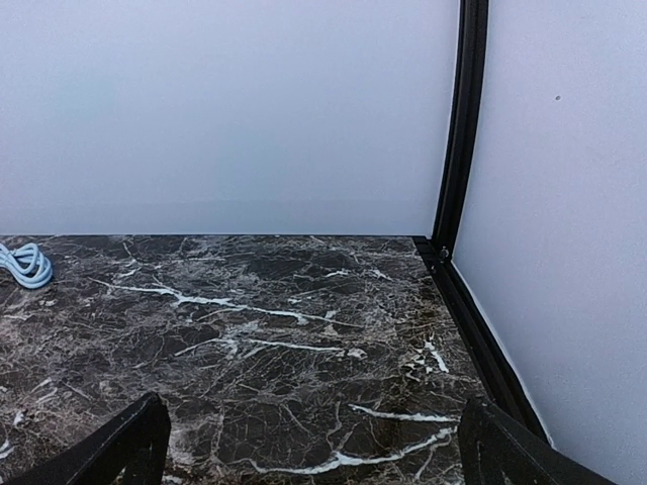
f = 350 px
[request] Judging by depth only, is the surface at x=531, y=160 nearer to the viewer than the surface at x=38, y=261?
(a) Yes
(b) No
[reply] a
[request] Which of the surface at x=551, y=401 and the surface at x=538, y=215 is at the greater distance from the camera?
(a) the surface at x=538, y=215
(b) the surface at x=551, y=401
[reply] a
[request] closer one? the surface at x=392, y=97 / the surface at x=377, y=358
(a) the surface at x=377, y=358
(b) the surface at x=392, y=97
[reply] a
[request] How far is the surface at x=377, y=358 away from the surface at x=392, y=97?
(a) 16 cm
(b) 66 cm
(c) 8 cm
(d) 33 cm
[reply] d
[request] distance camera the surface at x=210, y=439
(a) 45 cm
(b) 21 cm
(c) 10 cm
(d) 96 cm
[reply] b
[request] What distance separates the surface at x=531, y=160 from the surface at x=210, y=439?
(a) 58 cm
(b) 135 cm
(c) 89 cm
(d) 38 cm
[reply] d
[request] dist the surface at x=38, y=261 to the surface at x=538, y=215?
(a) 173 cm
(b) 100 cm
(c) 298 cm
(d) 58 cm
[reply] d
